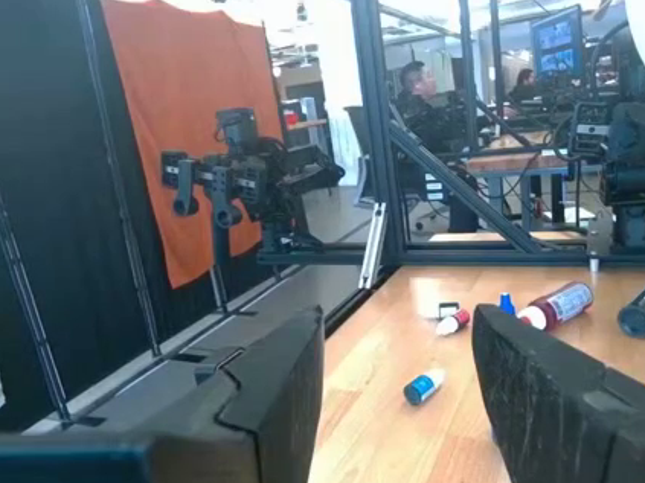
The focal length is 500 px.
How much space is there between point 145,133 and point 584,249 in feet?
6.88

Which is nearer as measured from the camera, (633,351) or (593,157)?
(633,351)

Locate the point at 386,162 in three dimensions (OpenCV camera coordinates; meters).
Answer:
(0.111, -0.135, 0.831)

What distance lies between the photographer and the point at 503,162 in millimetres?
1966

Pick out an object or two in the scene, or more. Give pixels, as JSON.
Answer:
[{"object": "blue-capped bottle", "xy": [507, 303]}]

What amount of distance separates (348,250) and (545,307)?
472 millimetres

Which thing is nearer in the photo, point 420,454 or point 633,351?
point 420,454

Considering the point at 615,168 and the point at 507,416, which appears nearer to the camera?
the point at 507,416

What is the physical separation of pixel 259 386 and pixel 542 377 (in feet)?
0.14

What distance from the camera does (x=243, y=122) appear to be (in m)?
0.99

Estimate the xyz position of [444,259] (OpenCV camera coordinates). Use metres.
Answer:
(0.209, 0.031, 0.818)

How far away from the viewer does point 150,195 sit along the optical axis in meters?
2.44

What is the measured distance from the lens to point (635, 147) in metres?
0.50

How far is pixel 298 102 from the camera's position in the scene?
3.78m

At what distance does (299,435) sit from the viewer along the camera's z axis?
0.08 meters

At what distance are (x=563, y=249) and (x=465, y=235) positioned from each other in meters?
0.20

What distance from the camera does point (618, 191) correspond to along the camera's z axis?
2.090 feet

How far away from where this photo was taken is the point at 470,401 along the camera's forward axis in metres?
0.42
